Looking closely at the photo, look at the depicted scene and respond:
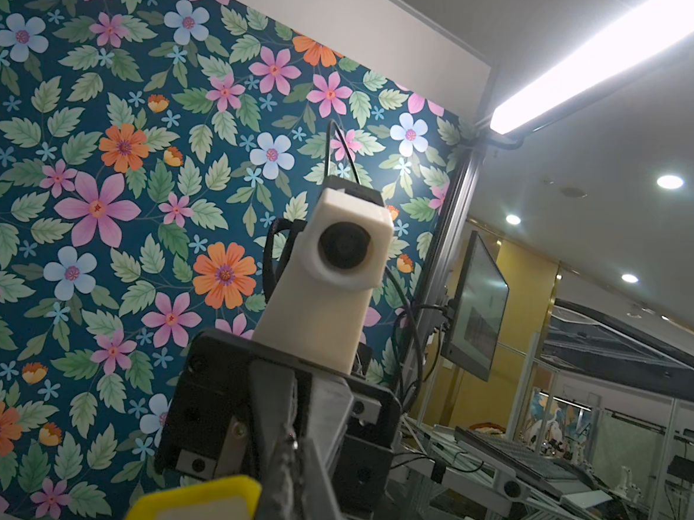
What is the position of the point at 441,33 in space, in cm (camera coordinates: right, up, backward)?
(22.9, 53.4, -100.1)

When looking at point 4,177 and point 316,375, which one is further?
point 4,177

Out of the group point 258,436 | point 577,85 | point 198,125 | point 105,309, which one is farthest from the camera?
point 198,125

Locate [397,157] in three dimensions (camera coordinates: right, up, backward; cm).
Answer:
(9.8, 20.4, -84.1)

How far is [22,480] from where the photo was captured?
2.017ft

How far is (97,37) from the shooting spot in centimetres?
68.2

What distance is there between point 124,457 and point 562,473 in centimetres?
74.1

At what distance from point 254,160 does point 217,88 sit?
153mm

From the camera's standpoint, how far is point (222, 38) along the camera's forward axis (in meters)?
0.747

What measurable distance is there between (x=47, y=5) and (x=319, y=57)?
0.528m

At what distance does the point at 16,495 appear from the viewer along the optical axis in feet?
2.004

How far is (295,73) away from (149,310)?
52.0 centimetres

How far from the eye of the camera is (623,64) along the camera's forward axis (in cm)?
55.9

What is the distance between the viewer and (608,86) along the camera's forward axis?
1.950 ft

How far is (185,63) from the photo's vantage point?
0.724m

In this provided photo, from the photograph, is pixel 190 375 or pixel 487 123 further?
pixel 487 123

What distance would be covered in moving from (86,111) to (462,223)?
76.5 centimetres

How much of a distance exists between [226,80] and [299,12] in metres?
0.260

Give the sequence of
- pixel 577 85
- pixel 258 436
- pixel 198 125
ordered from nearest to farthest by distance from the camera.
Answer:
1. pixel 258 436
2. pixel 577 85
3. pixel 198 125

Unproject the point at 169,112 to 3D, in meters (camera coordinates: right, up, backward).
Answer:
(-0.346, 0.267, -0.712)

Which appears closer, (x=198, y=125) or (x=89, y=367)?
(x=89, y=367)

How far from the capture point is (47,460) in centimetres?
62.8

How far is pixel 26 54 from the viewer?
0.646m
